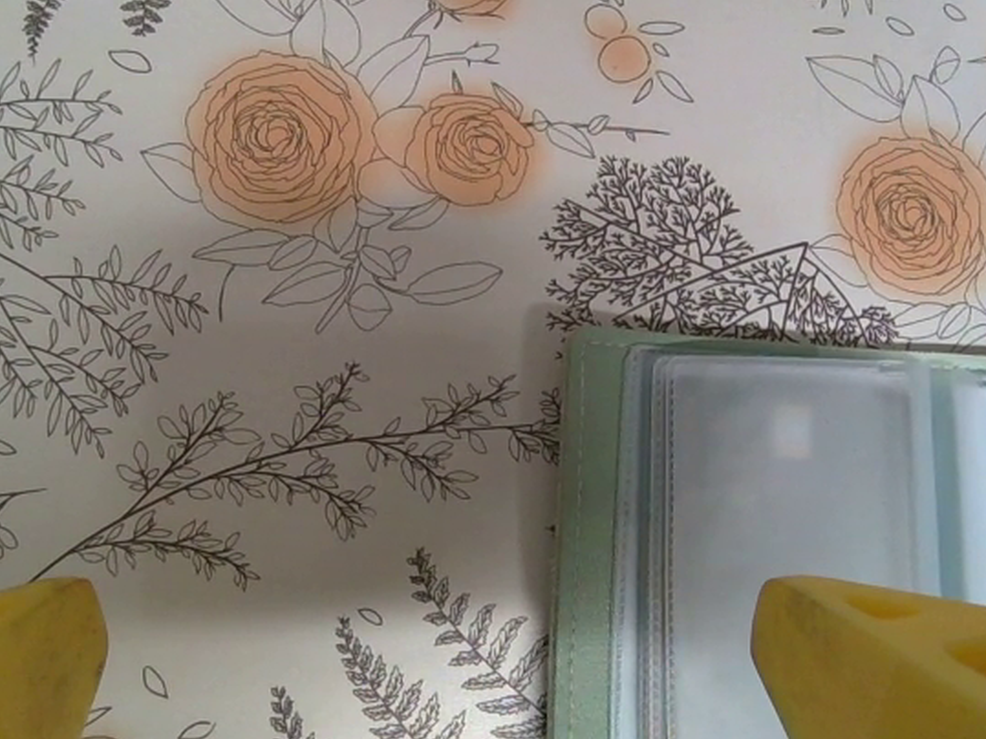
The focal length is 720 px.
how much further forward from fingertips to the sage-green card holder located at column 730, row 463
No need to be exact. 5 cm
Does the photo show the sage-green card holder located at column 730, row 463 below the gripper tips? no
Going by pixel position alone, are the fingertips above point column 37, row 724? yes
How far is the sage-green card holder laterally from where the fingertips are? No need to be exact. right by 6 cm
